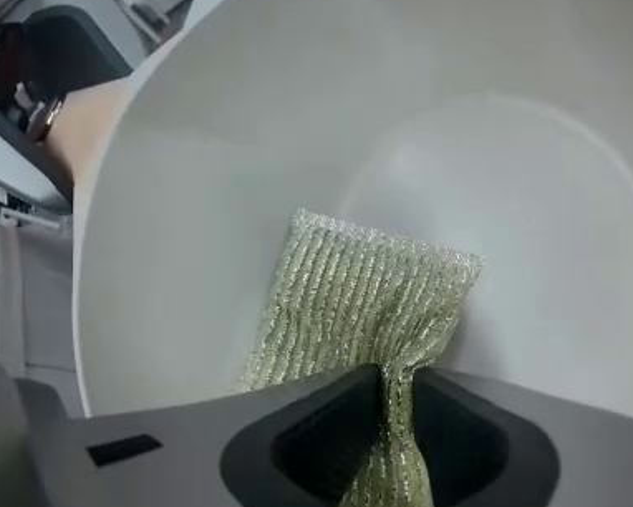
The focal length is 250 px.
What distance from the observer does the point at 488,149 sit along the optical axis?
110 mm

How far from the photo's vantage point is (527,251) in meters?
0.094

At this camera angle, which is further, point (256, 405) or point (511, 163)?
point (511, 163)

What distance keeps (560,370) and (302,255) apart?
138 millimetres

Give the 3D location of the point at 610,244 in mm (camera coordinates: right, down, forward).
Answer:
(146, -3, 71)

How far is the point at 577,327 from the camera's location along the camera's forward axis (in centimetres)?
7.5

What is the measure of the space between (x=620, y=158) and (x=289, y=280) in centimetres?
20.1

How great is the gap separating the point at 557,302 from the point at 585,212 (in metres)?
0.052

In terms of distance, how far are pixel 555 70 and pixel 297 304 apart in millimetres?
203

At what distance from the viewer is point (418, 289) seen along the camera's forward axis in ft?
0.350

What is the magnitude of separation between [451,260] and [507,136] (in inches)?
3.29

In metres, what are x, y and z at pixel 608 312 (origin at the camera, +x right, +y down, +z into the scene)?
(0.138, 0.033, 0.068)

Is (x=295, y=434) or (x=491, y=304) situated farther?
(x=491, y=304)

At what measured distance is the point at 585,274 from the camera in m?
0.077

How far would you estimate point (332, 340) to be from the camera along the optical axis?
0.119m

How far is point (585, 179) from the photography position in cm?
8.1

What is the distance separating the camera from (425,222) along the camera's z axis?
0.117 m

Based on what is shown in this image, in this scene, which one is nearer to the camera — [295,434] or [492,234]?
[295,434]

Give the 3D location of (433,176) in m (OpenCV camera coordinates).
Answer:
(0.061, -0.042, 0.120)

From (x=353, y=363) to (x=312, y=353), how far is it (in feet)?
0.068

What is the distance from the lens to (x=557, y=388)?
0.240ft
